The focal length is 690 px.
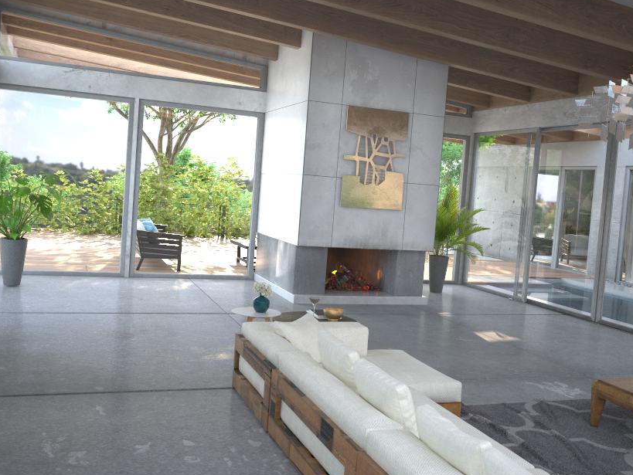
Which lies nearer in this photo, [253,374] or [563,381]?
[253,374]

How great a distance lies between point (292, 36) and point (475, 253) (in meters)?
5.15

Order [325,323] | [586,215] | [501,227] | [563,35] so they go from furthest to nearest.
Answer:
[501,227], [586,215], [563,35], [325,323]

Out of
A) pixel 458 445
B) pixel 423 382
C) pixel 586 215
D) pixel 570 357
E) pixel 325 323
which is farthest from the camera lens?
pixel 586 215

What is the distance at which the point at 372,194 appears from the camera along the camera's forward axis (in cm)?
930

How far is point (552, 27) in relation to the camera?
6.73m

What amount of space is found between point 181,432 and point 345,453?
148 cm

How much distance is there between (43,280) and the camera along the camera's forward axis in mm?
9513

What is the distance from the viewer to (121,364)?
222 inches

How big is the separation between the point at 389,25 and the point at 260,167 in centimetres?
340

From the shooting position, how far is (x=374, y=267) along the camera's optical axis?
410 inches

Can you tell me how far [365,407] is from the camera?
3.25 meters

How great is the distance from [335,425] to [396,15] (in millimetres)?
5213

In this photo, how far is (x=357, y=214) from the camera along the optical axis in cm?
930

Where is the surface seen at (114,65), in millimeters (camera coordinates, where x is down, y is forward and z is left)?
(-2535, 10097, 2977)

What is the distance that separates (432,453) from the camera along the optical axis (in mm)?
2761

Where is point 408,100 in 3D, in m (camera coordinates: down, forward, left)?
(-1.90, 9.40, -1.27)

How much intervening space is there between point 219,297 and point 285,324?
4.49m

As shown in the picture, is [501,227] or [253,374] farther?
[501,227]

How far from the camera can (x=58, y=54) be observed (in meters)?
9.84

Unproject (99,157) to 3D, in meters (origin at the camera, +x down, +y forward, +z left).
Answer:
(-1.19, 10.16, 3.20)

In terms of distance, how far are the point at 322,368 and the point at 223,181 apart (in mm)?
7231

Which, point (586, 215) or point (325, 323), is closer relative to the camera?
point (325, 323)
